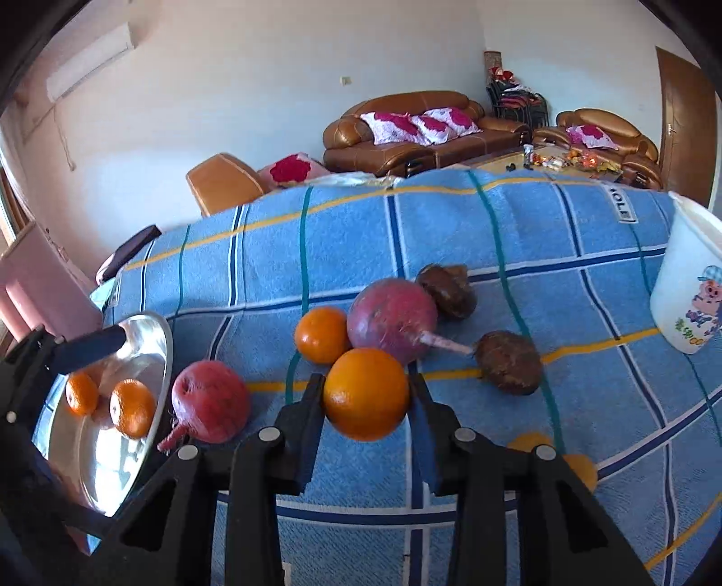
For this image, determine the depth of the purple-red radish at (391, 320). (Unit: cm) Return JSON.
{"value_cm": 14.2}
Looking at this photo, is the plate at (154, 342) farther from the camera than the loose mandarin at (321, 335)? Return JSON.
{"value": true}
Which is nearer in depth, the spot at pixel (372, 161) or the spot at pixel (169, 413)? Return JSON.
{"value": "spot at pixel (169, 413)"}
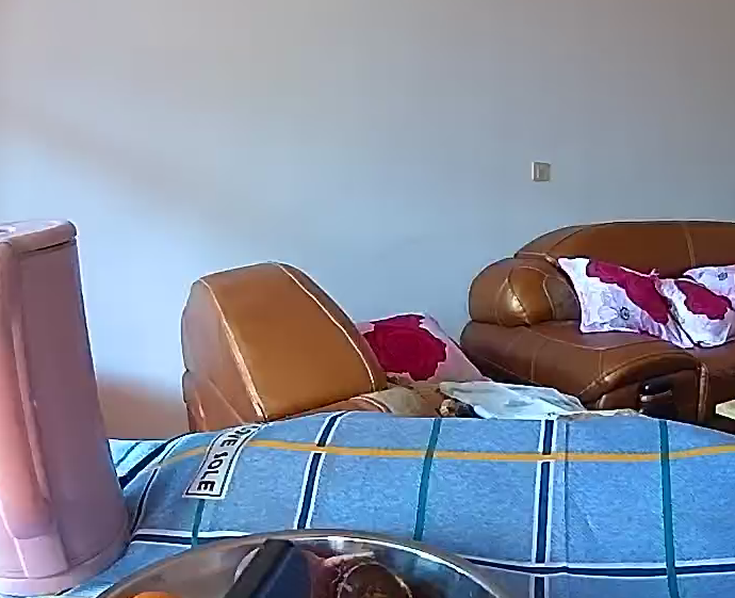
For this image, determine the depth of the tall pink kettle at (11, 403). (Unit: cm) Return JSON.
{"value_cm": 31.3}
Looking at this photo, is the spot at pixel (570, 210) farther from the camera than the spot at pixel (213, 113)? Return JSON.
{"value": true}
Which is nearer in depth, the spot at pixel (681, 216) or the spot at pixel (447, 445)? Return JSON.
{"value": "spot at pixel (447, 445)"}
